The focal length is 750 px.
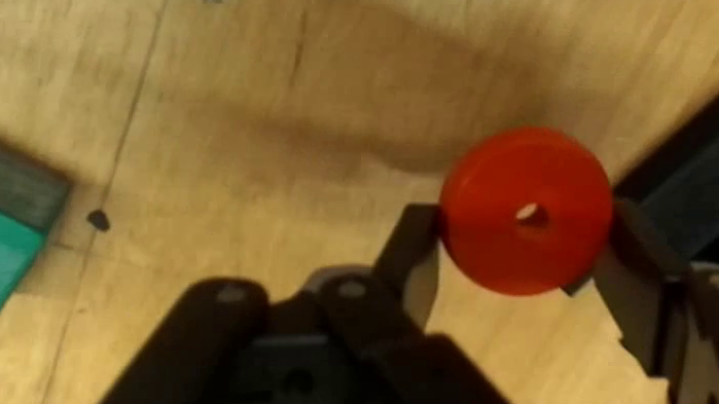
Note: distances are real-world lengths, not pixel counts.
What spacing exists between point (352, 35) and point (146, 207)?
0.07 meters

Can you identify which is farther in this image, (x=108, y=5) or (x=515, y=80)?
(x=515, y=80)

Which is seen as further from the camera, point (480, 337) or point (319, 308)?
point (480, 337)

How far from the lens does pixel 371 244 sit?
8.43 inches

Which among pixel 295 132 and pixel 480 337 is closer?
pixel 295 132

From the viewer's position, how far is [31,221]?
0.566 feet

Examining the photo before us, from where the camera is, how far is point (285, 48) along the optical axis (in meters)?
0.19

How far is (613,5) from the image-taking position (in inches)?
7.53

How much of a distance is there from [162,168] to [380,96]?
5.9cm

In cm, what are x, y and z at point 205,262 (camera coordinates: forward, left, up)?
(21.0, 4.2, -1.6)

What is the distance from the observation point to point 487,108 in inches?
7.87

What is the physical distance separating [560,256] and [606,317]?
0.298 feet

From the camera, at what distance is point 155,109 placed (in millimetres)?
189

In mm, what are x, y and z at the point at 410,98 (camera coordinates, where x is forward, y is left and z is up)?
(196, -14, 27)

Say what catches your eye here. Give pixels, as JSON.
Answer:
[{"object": "orange ring", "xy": [498, 250]}]

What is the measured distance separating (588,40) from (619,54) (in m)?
0.01

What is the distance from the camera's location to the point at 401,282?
130mm

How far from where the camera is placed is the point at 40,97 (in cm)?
18.4
